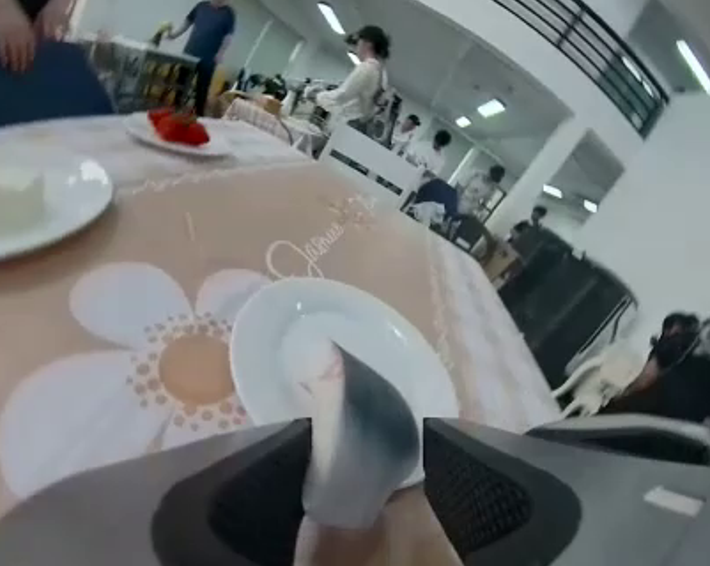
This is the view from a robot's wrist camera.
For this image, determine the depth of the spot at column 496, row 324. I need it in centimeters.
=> 35.3 centimeters
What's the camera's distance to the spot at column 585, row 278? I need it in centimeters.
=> 152.2 centimeters
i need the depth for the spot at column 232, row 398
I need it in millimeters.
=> 112 millimeters
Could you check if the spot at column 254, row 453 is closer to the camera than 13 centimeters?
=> yes
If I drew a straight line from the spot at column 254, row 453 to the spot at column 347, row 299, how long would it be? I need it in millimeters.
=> 147 millimeters
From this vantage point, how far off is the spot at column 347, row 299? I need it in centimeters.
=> 20.5 centimeters
